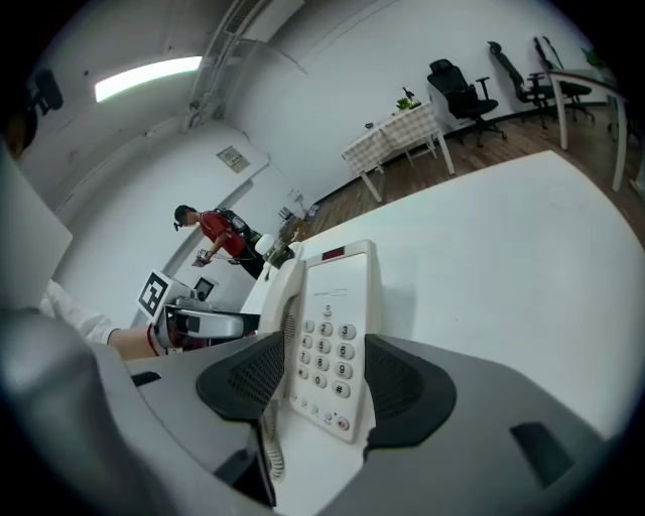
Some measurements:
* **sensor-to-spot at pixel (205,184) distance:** 190cm
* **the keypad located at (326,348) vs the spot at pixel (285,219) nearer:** The keypad located at (326,348)
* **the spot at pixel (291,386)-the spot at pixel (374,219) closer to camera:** The spot at pixel (291,386)
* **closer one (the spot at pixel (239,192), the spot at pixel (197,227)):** The spot at pixel (197,227)
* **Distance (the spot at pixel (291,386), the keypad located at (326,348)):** 8cm
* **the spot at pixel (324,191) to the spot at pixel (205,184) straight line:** 224cm
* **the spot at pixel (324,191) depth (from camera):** 311cm
